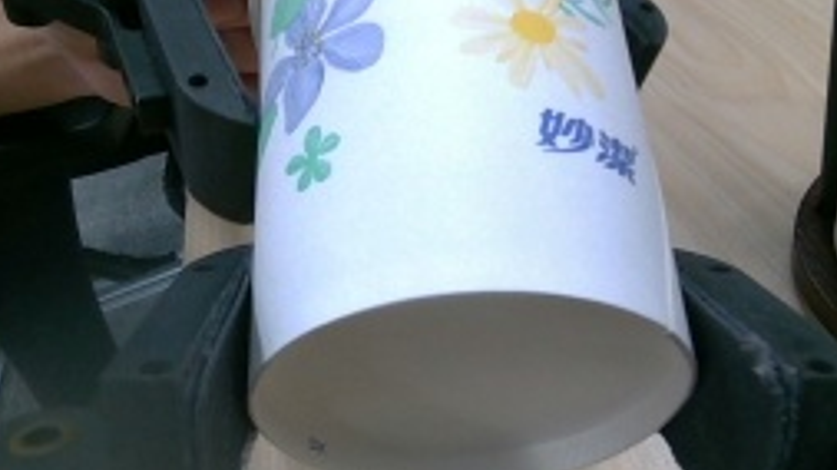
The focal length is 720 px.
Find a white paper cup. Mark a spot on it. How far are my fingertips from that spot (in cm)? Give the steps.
Where the fingertips would meet: pixel (449, 295), depth ≈ 11.2 cm
White paper cup: pixel (474, 362), depth ≈ 7.1 cm
Ahead = object depth − fingertip depth = 7.1 − 11.2 = -4.1 cm
Right of the fingertips ≈ -0.1 cm
Down from the fingertips ≈ 0.4 cm
Total distance = √(ahead² + right² + down²) = √((-4.1)² + (-0.1)² + 0.4²) = 4.1 cm
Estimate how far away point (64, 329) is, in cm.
45.2
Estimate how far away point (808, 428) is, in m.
0.07
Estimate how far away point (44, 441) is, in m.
0.06
